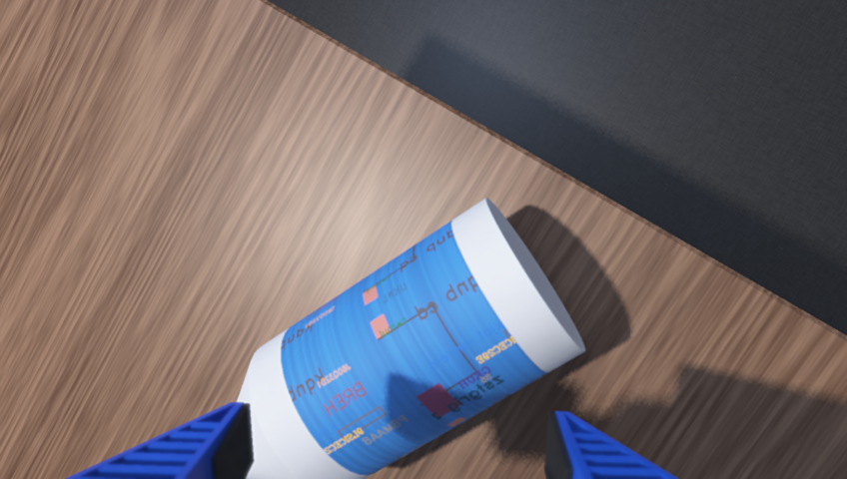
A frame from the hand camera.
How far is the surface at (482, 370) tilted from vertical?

about 55°

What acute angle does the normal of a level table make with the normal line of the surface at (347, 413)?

about 14°

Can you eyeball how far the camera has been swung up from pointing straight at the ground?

about 14°

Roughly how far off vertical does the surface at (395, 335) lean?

about 77°

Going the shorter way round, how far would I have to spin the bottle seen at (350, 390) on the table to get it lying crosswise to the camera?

about 32°

